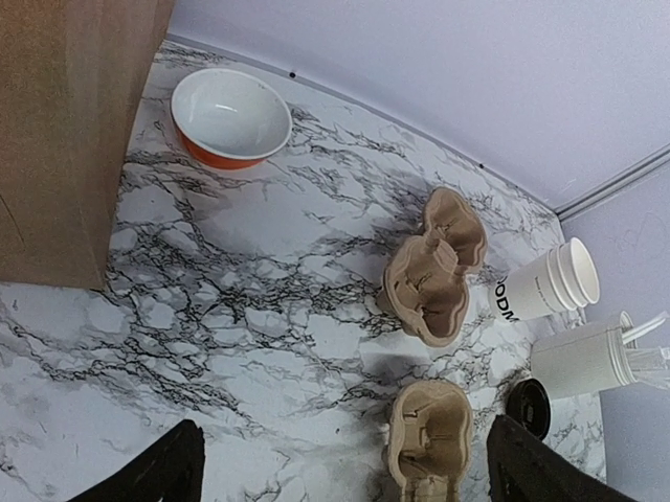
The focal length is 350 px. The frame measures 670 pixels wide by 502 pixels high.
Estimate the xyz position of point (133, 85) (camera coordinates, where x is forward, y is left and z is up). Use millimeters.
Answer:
(226, 166, 138)

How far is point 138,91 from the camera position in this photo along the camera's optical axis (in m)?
0.271

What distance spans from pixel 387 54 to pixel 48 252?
0.468 meters

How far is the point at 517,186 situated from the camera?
28.82 inches

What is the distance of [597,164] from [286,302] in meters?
0.759

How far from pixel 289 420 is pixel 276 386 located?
3.1 centimetres

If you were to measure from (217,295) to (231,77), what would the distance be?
21.5 cm

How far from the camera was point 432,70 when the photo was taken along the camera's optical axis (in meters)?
0.466

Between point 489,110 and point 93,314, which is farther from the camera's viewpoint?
point 489,110

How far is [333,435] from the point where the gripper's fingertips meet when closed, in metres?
0.216

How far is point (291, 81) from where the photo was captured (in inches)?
17.17

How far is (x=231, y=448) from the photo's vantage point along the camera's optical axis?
0.776ft

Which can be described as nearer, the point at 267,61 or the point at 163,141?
the point at 163,141

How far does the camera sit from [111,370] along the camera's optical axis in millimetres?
213

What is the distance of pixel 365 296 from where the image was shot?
36.1 centimetres

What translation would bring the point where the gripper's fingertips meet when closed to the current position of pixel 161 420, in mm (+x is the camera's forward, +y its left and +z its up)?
(125, 133, -67)

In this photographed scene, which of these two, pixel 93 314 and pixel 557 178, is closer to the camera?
pixel 93 314

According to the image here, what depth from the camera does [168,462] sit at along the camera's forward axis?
0.235 ft

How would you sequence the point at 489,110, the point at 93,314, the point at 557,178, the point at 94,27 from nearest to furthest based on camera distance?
the point at 94,27 < the point at 93,314 < the point at 489,110 < the point at 557,178

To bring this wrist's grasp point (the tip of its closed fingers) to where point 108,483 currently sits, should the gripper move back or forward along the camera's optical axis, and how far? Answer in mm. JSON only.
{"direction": "back", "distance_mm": 38}

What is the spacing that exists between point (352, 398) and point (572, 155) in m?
0.674

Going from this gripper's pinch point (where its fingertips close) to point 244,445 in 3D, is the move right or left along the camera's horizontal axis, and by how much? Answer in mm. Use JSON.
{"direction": "left", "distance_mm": 76}

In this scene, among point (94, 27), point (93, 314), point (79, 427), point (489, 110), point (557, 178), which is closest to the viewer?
point (94, 27)

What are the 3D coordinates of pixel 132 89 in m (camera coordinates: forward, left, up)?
(0.228, 0.167, 0.135)

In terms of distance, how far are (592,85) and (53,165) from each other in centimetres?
69.9

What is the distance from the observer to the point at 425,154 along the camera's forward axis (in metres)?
0.531

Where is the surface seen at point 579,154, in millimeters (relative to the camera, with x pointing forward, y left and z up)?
(618, -510, 222)
